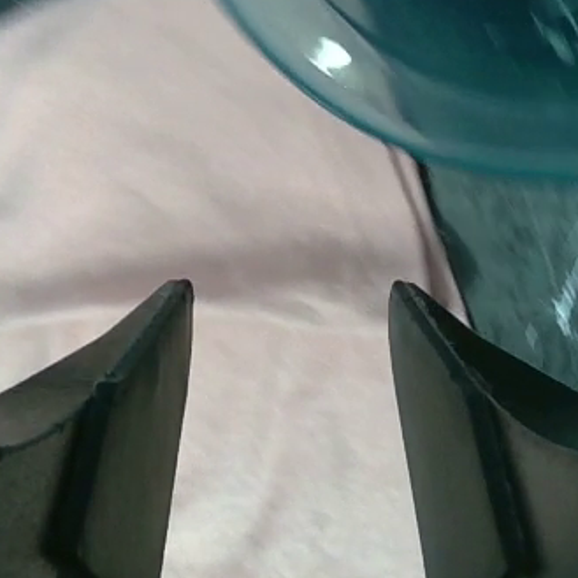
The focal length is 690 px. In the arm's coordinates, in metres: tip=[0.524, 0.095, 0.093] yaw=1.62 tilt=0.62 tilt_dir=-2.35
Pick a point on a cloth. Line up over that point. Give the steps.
Cloth: pixel (101, 146)
Spot straight below the gripper: (411, 163)
Gap right in the image ≈ -0.125 m
Gap up in the image ≈ -0.011 m (as if seen from straight overhead; perspective puts the point's pixel above the landing spot)
Image right, in the arm's axes = (cos(yaw), sin(yaw)) = (cos(1.62), sin(1.62)) = (-0.049, 0.999)
Image up, in the arm's axes = (-sin(yaw), cos(yaw)) = (-0.999, -0.049)
Move = gap right × image right + gap up × image up = -0.125 × (-0.049, 0.999) + (-0.011) × (-0.999, -0.049) = (0.017, -0.124) m
Goal = tip + move = (0.524, 0.095) + (0.017, -0.124) = (0.541, -0.029) m
Distance to move = √(0.017² + (-0.124)²) = 0.125 m
Already lined up (within 0.02 m)? 0.125 ≥ 0.02, so no
